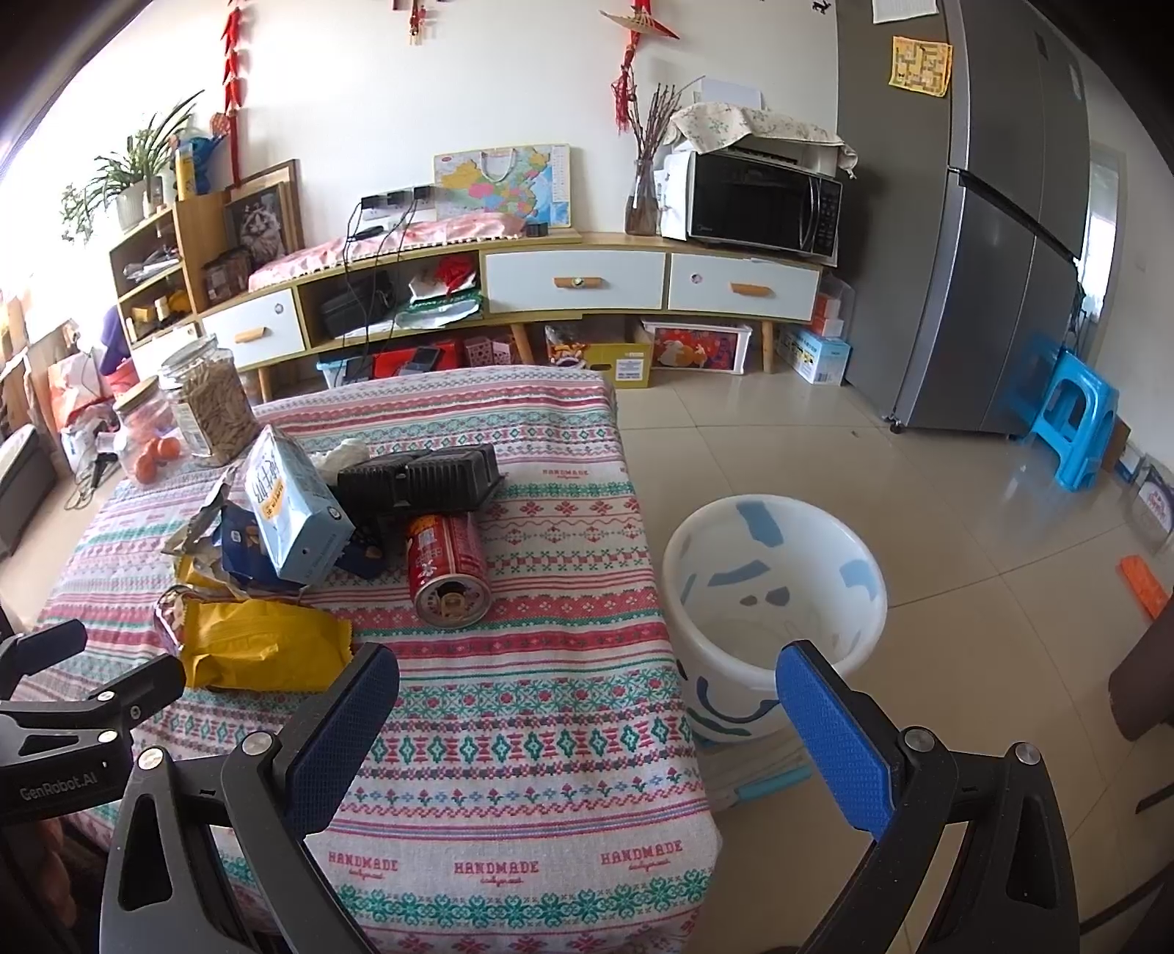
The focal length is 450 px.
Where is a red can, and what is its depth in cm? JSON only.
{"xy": [446, 564], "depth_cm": 24.5}
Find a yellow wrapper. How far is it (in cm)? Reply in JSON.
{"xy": [254, 643], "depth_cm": 20.2}
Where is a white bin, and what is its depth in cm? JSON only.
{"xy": [760, 574], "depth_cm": 43.8}
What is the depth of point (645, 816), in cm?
18.8
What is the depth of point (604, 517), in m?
0.356
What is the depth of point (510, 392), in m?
0.499
